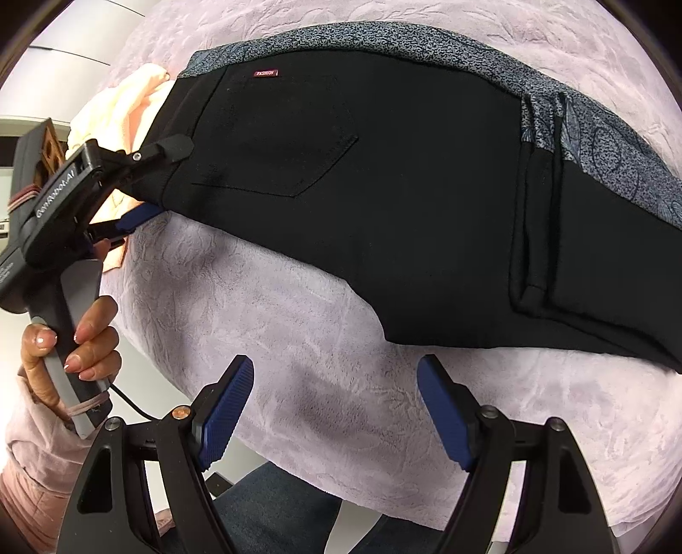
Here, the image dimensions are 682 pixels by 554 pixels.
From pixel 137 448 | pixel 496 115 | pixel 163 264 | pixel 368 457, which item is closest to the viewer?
pixel 137 448

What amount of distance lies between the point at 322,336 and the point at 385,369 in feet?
0.150

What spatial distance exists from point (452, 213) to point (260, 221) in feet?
0.395

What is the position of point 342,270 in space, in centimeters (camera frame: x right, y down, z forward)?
(0.4, -1.2, 15.9)

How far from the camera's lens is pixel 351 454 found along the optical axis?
0.559 ft

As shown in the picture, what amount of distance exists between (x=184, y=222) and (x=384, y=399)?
21.7 centimetres

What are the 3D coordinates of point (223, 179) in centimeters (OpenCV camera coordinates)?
(-8.4, -8.4, 17.1)

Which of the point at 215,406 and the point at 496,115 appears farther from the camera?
the point at 496,115

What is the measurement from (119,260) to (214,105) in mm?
208

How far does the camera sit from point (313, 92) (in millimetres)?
143

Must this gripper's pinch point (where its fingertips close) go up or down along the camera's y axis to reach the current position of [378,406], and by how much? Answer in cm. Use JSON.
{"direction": "down", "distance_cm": 4.0}

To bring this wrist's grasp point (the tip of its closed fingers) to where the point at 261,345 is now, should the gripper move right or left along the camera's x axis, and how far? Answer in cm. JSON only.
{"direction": "left", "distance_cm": 5.6}

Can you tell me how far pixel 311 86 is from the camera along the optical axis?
143 mm

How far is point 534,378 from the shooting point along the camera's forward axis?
0.125m

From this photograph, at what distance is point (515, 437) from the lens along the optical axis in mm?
64

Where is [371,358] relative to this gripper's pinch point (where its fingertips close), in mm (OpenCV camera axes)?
(21, 6, 31)

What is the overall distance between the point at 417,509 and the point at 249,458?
2.586 feet

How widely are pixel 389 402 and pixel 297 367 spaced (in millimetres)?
67

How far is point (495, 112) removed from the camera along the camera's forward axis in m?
0.112

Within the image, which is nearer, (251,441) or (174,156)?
(174,156)

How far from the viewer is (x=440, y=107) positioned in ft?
0.400

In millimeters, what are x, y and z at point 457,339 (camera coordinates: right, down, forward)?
(71, 28, 140)

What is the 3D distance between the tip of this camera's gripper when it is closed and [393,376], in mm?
47

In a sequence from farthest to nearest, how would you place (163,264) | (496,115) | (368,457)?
1. (163,264)
2. (368,457)
3. (496,115)

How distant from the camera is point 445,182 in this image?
0.426ft

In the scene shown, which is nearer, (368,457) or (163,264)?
(368,457)

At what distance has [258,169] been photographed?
0.162m
